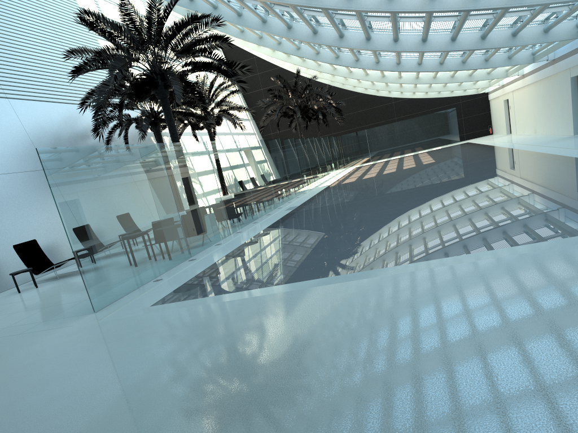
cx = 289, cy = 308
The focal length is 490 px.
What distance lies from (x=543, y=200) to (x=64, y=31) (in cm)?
2105

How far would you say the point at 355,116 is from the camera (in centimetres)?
4124

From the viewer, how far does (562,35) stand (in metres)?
16.0

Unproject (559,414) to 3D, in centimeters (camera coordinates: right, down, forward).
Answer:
(148, 58, 270)

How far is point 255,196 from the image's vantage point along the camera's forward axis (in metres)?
17.1

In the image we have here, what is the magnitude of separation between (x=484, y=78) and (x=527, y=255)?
26139 millimetres

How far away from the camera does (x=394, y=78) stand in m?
28.3

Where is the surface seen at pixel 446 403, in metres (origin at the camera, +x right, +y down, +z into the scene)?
(0.98, 0.59, 3.06)

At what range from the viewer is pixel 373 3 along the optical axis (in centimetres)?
1161

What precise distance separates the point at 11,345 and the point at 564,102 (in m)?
22.9

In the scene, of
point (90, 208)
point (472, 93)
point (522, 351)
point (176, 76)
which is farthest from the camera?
point (472, 93)

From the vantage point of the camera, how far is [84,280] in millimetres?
7925

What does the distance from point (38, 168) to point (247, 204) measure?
7.23 metres

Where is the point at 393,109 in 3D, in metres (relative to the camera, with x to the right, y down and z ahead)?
(8.60, -16.31, 40.43)

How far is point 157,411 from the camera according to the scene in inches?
153

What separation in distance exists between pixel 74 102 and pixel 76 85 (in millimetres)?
1071

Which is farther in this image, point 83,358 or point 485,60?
point 485,60

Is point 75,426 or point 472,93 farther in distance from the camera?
point 472,93

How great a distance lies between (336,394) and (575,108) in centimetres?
2191

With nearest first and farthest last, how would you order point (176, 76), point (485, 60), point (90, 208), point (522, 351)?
point (522, 351)
point (90, 208)
point (176, 76)
point (485, 60)

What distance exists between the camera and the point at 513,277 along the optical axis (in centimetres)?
504

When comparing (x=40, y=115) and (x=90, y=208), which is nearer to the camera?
(x=90, y=208)

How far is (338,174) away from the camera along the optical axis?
1354 inches
